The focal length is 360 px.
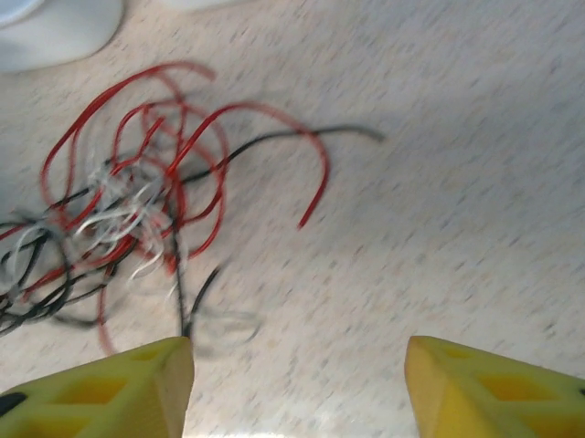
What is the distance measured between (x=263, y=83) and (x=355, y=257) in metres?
0.132

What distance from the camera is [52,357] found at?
25.3 centimetres

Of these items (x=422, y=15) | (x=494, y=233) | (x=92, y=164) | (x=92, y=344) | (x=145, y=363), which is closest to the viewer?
(x=145, y=363)

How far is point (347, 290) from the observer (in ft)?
0.690

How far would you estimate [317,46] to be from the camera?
237mm

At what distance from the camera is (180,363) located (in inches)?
3.39

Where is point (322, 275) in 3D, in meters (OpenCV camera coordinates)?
(0.017, 0.031, 0.215)

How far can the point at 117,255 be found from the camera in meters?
0.243

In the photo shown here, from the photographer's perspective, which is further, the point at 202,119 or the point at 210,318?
the point at 202,119

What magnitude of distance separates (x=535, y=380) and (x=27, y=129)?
0.360 m

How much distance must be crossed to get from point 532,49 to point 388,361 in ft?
0.646

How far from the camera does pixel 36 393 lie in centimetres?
6.5

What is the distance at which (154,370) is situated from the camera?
0.240ft

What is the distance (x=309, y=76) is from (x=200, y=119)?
0.081 metres

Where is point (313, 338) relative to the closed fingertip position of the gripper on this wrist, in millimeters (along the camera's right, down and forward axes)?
(10, 34, 118)

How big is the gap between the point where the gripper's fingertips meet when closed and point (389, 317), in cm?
12.3

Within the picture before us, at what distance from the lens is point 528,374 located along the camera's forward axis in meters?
0.069

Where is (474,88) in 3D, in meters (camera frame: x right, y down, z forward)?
(0.106, -0.079, 0.209)

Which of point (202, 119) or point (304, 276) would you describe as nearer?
point (304, 276)

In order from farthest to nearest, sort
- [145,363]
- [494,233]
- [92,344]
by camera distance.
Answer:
[92,344] > [494,233] > [145,363]

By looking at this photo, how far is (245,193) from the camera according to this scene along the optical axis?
23.5 centimetres

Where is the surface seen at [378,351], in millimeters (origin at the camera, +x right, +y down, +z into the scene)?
(48, 73, 201)

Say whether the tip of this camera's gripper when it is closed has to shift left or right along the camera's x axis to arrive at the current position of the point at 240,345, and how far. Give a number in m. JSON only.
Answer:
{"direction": "left", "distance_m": 0.034}

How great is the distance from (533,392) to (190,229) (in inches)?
8.27

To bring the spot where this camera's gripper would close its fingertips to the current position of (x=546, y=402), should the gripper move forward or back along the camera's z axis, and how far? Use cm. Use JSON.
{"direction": "back", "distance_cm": 3.3}

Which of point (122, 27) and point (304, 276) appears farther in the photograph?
point (122, 27)

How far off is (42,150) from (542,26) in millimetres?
357
